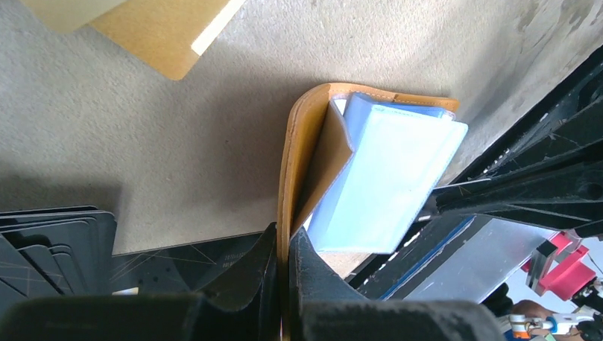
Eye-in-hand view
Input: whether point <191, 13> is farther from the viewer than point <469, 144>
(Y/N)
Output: N
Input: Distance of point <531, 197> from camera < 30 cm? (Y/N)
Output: Y
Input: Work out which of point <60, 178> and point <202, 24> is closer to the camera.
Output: point <202, 24>
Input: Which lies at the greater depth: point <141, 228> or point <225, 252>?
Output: point <225, 252>
